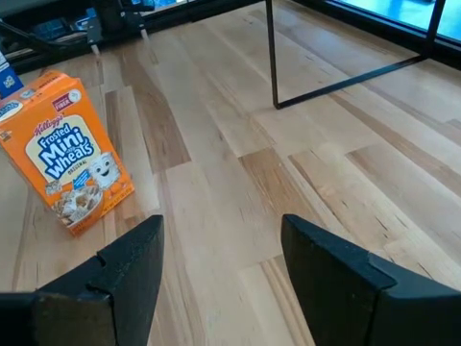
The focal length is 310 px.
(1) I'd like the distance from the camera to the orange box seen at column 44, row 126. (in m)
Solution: 0.232 meters
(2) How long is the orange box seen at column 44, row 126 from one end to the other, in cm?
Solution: 12.6 centimeters
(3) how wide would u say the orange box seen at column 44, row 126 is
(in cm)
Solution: 7.2 centimeters
